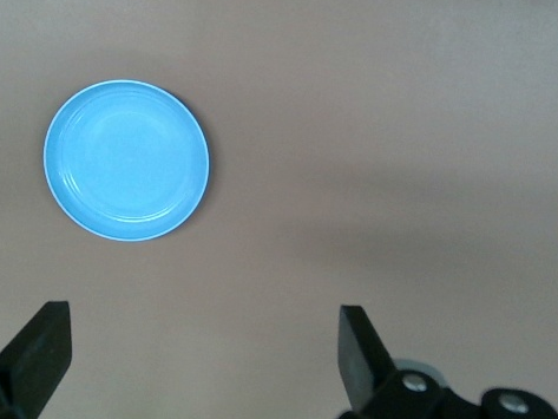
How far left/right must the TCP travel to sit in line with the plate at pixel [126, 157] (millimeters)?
left 122
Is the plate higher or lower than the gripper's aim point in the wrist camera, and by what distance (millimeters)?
up 1
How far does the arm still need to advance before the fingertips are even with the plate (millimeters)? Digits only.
398
